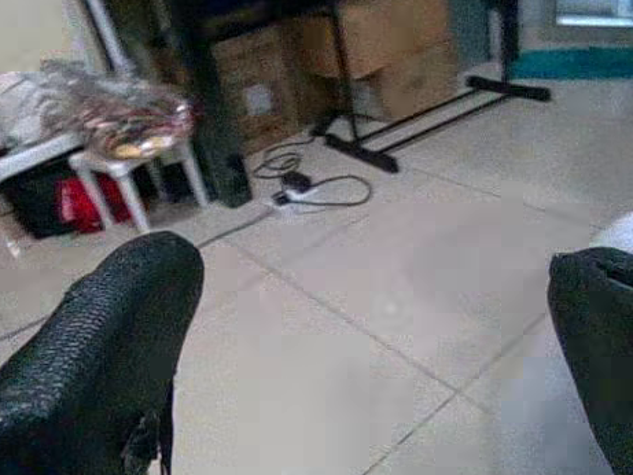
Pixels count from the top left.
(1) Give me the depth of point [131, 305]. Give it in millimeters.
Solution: about 74 mm
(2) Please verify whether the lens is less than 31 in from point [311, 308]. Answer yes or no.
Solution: no
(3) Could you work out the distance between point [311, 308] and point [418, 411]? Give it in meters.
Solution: about 0.347 m
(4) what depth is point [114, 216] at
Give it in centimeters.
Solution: about 168.6 cm
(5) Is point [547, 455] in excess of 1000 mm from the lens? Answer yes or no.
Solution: no
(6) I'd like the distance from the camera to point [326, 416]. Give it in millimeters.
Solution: about 938 mm
